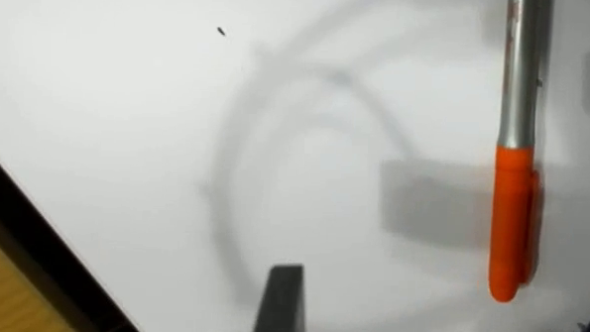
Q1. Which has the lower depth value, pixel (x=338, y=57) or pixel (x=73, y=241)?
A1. It's pixel (x=338, y=57).

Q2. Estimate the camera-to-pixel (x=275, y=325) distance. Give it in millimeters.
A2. 129 millimeters from the camera.

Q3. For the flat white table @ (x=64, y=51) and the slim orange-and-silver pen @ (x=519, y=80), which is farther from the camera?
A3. Probably the flat white table.

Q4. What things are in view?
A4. A pen, a pale flat surface with shadows on it, a dark edge strip, a bit of yellowish-brown surface and a dark gripper finger.

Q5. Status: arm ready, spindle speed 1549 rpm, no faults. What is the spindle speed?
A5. The spindle speed is 1549 rpm.

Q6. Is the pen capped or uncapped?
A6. The pen is capped.

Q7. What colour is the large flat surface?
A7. It is white, looking pale grey in places.

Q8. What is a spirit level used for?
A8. It is used to check whether a surface is perfectly horizontal or vertical.

